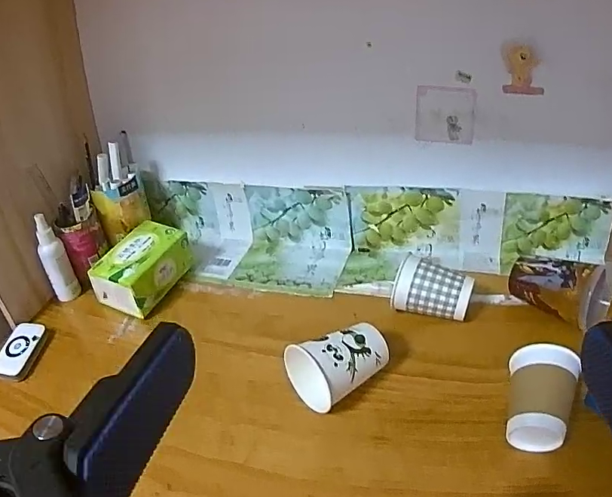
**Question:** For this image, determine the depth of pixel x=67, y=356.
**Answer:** 54.2 centimeters

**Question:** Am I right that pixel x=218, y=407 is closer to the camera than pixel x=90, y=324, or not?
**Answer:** yes

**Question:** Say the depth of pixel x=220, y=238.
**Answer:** 74.2 centimeters

